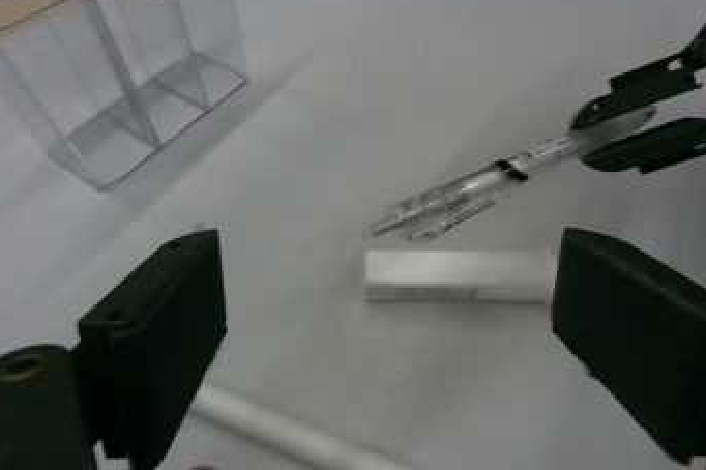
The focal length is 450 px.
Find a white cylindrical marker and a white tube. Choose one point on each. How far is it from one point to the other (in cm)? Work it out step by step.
White cylindrical marker: pixel (410, 276), depth ≈ 20.7 cm
White tube: pixel (297, 439), depth ≈ 17.9 cm
Difference across the image ≈ 7.9 cm
Depth difference = 20.7 - 17.9 = 2.8 cm
Distance = √(difference across the image² + depth difference²) = √(7.9² + 2.8²) = 8.4 cm
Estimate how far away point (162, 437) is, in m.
0.07
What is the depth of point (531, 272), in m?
0.20
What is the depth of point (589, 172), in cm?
27.4
